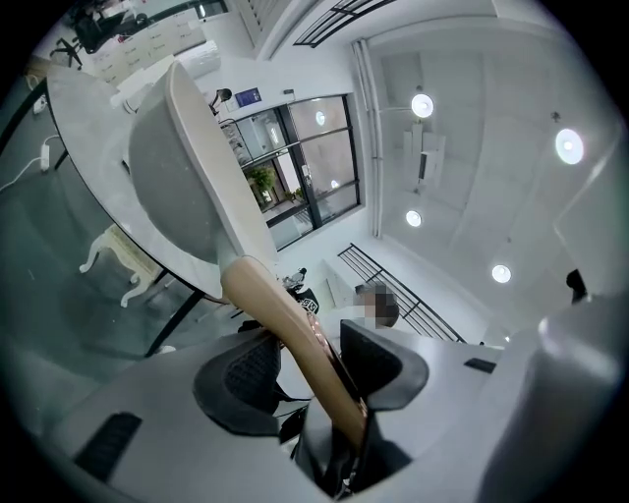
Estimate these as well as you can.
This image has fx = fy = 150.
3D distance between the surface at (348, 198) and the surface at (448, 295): 384 centimeters
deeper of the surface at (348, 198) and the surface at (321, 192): The surface at (348, 198)
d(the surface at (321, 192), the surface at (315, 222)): 83 centimeters
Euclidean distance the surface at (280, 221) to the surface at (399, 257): 355 centimeters
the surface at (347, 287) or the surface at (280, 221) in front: The surface at (280, 221)
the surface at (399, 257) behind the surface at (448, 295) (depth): 115 centimeters
